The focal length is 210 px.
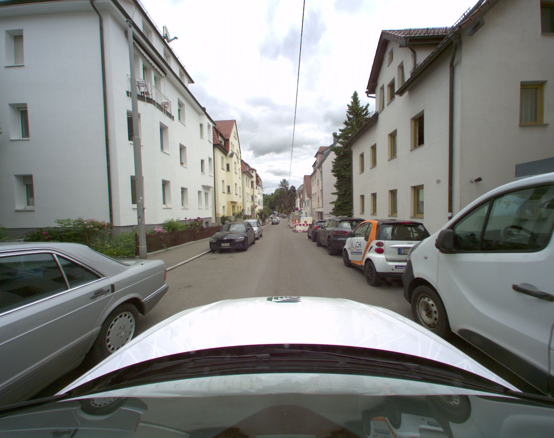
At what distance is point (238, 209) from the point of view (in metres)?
35.3

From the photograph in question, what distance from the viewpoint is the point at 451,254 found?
2.34 m

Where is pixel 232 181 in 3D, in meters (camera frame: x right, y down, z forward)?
(-7.00, -5.23, 29.87)

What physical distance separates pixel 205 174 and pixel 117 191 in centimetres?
1020

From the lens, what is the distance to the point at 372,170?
12990mm

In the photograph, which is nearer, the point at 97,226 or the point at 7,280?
the point at 7,280

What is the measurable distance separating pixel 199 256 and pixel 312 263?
16.4ft

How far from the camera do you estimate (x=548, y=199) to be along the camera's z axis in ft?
4.84

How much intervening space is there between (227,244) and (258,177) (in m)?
53.7

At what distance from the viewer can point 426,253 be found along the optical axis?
2755mm

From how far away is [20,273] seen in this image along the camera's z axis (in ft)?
7.71

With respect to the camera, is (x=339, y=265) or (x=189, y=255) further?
(x=189, y=255)

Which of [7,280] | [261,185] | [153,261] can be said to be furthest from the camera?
[261,185]

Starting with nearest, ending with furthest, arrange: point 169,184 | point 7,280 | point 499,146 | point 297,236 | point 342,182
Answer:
point 7,280 → point 499,146 → point 169,184 → point 297,236 → point 342,182

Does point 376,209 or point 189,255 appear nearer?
point 189,255

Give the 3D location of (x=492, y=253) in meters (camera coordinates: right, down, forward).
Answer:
(1.92, 0.32, 1.88)

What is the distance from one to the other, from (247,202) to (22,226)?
111ft

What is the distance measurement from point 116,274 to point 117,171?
9.29m

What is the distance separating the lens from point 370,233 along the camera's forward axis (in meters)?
5.13

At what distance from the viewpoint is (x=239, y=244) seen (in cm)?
980

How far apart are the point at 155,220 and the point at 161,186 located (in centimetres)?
197

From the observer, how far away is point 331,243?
8663mm

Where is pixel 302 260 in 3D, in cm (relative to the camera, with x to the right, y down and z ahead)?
(81, 152, 755)
